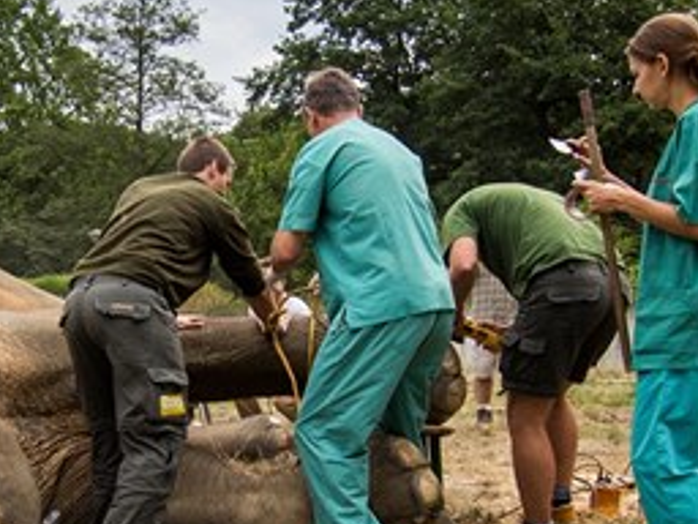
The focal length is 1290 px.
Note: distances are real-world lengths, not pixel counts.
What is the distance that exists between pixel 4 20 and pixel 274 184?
1057 cm

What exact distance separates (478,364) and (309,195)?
5.98 meters

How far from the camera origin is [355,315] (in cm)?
471

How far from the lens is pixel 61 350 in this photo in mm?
5249

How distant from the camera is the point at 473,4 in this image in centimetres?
3407

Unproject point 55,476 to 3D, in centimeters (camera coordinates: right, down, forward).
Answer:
(-117, 85, 503)

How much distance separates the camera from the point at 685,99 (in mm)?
4537

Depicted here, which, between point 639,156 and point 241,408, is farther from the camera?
point 639,156

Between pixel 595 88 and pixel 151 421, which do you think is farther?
pixel 595 88

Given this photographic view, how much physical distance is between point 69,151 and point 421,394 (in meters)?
28.4

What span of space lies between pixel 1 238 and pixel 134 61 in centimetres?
624

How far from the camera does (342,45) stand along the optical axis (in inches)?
1499

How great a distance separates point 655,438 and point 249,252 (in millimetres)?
1756

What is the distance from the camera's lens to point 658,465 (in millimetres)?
4260

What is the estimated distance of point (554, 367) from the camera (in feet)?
17.6

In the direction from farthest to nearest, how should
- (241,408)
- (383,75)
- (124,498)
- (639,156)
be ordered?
1. (383,75)
2. (639,156)
3. (241,408)
4. (124,498)

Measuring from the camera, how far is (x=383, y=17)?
37.4m

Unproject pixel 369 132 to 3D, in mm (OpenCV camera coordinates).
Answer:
(75, -503, 5068)

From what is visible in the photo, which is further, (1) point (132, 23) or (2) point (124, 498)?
(1) point (132, 23)

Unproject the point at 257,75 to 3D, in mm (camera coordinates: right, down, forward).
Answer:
(-2775, -5621, 38930)

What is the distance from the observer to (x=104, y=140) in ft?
105

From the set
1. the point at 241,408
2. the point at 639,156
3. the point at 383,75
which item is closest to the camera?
the point at 241,408

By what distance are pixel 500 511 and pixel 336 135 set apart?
7.80 ft
